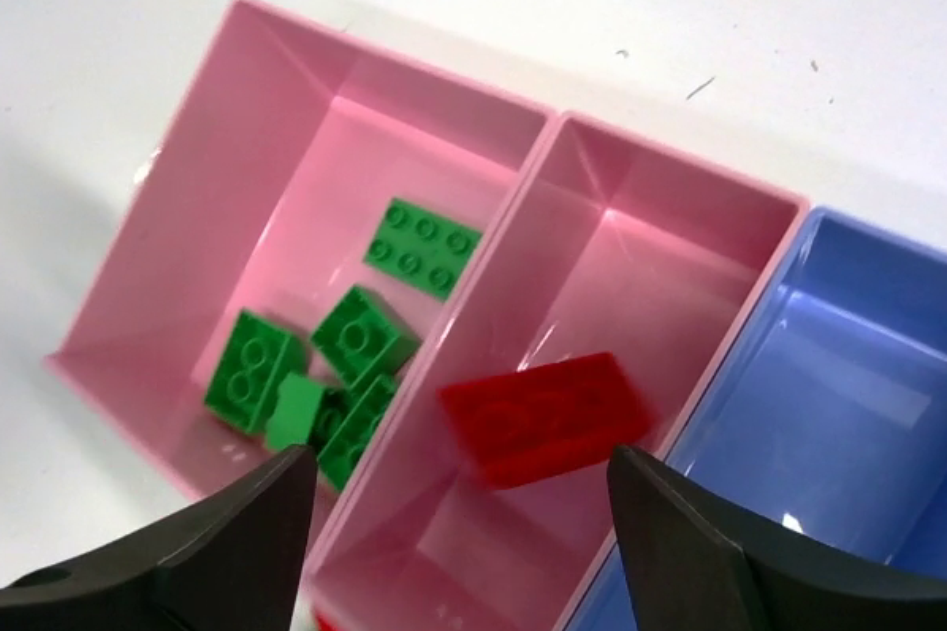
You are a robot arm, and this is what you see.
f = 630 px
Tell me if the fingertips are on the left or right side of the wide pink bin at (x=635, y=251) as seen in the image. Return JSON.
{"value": "left"}
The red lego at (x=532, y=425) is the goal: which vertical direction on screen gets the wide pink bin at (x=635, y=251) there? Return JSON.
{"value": "down"}
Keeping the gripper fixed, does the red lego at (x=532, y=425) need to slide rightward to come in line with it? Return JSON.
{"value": false}
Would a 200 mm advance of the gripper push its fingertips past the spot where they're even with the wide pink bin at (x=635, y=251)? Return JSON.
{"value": true}
